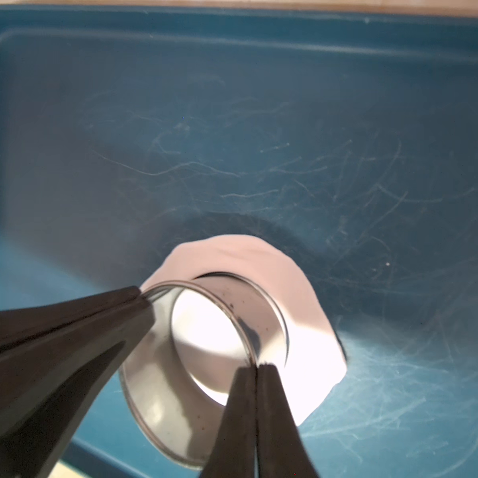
Measure the sideways offset of the blue tray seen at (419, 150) from the jaws.
Right: 6.9 centimetres
if the hand moves 2.7 centimetres straight ahead, does it still fall short of the blue tray
Answer yes or no.
Yes
State the up/down offset of the blue tray from the gripper's pointing line in the end effector's frame.
Up: 6.7 centimetres
